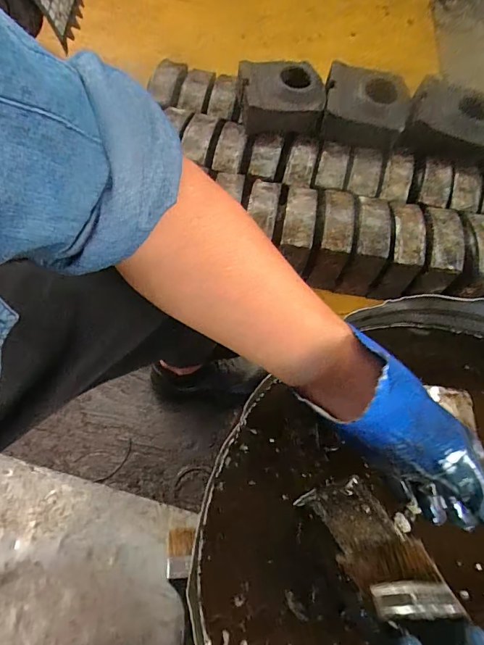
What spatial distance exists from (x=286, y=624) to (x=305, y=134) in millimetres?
901

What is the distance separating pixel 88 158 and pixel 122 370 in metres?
0.26

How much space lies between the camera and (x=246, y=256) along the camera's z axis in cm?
27.6

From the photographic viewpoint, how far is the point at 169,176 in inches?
9.70

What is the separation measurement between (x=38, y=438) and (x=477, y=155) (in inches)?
43.01

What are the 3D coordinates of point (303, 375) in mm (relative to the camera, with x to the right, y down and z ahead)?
(47, 39, 304)

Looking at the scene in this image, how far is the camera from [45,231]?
0.21 m

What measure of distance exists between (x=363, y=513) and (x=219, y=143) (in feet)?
2.65

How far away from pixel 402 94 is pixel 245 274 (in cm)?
84.8

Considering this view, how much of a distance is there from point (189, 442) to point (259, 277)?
22.77 inches

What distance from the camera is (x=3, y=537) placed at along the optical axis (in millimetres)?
700

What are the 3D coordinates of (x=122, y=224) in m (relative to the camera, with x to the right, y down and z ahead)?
(-0.069, -0.057, 0.236)

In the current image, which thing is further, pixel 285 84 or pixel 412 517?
pixel 285 84

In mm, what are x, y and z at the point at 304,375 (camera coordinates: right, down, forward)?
(47, 39, 304)

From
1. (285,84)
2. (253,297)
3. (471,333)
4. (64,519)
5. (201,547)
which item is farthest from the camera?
(285,84)

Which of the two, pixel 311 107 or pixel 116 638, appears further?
pixel 311 107

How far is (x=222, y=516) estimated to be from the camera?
459mm

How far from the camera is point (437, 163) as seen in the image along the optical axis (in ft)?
3.02

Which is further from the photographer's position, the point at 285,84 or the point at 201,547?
the point at 285,84

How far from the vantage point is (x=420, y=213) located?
0.86m

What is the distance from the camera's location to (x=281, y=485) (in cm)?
47.3

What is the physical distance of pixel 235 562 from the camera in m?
0.44

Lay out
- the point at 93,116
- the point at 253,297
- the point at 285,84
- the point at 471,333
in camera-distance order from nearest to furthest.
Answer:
the point at 93,116 < the point at 253,297 < the point at 471,333 < the point at 285,84
